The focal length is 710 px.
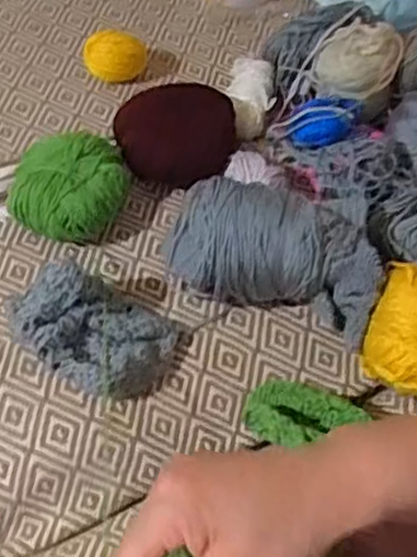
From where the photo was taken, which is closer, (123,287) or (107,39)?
(123,287)

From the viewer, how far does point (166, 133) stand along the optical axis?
0.60 m

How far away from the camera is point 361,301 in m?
0.54

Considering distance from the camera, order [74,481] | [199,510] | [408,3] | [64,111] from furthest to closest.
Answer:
[408,3], [64,111], [74,481], [199,510]

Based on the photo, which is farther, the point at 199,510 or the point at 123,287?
the point at 123,287

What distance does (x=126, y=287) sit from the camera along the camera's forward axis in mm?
557

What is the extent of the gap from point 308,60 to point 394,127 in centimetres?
10.5

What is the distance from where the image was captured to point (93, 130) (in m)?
0.64

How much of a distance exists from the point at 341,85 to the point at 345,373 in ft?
0.88

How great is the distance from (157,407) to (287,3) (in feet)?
1.67

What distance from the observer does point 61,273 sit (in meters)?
0.49

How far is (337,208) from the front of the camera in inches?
22.09

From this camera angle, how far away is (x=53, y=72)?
0.68m

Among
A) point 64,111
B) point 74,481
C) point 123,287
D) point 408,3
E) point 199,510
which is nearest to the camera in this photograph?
point 199,510

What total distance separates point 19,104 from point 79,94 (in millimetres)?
58

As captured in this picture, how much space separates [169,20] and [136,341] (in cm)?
40.9

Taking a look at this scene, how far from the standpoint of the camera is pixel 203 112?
0.62m

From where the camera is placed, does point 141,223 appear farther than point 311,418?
Yes

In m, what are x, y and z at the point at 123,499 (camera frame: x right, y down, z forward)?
(-0.058, 0.148, 0.499)

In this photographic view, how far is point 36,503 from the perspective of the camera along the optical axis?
487 millimetres

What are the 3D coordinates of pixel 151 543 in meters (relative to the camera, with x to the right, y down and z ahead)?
(-0.024, 0.109, 0.309)

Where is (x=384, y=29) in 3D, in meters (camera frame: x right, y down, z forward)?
(0.160, -0.226, 0.647)

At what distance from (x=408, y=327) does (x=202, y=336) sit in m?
0.15
